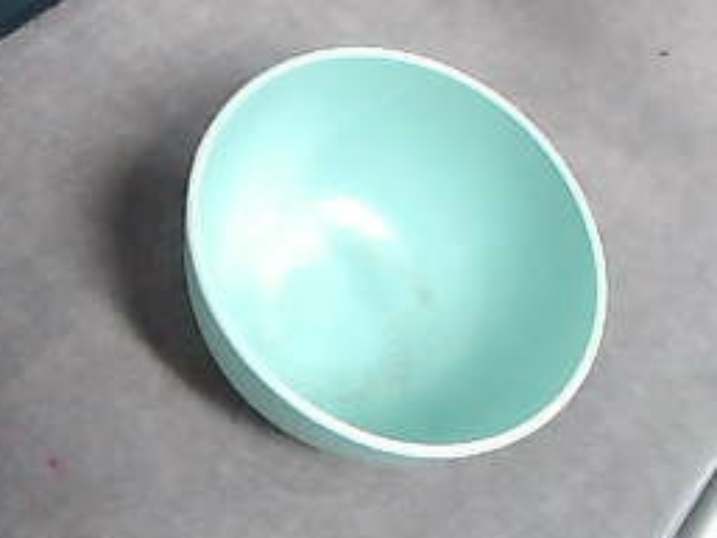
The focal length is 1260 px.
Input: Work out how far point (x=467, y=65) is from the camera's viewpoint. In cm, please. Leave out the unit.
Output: 44.5
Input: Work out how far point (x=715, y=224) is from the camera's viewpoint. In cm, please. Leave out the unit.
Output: 45.6
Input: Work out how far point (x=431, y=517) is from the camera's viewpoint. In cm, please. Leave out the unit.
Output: 36.9
